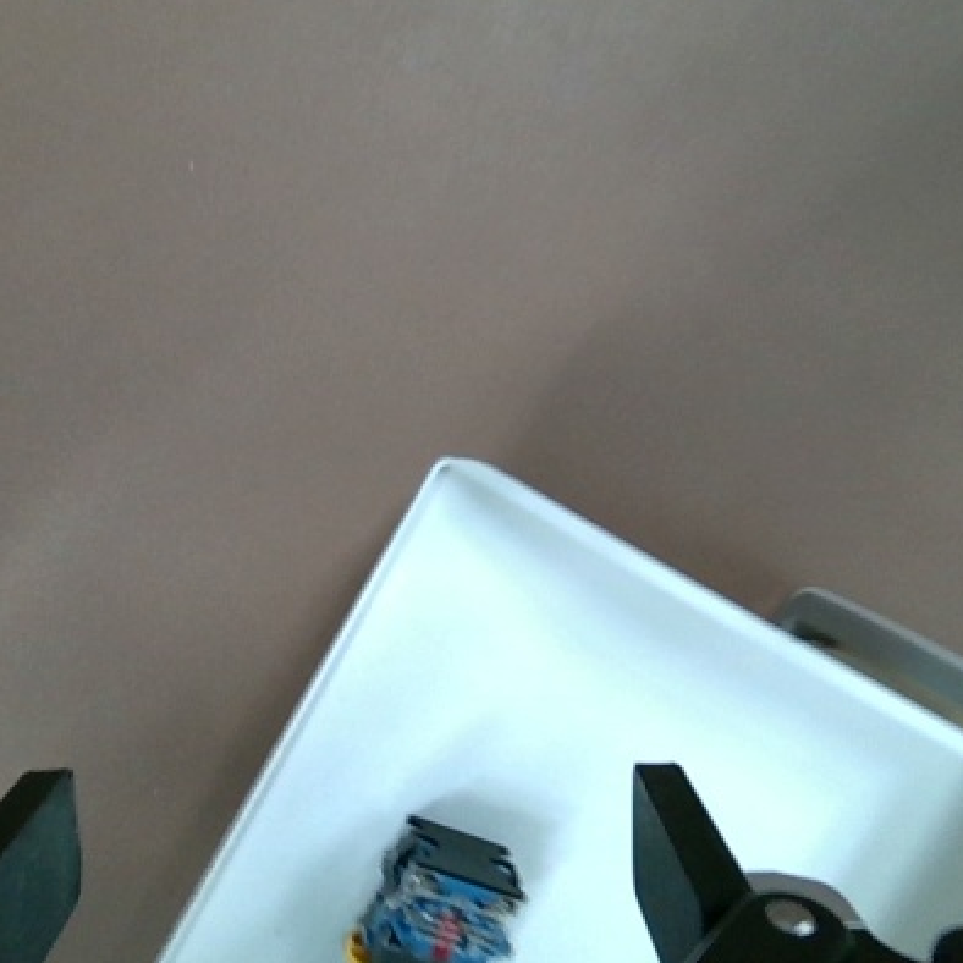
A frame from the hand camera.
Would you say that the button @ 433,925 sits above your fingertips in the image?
no
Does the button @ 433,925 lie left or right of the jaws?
right
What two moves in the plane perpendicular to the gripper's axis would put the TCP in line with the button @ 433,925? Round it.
1 in right, then 3 in down
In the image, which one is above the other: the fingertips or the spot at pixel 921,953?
the fingertips
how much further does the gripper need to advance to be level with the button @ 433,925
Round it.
3 in
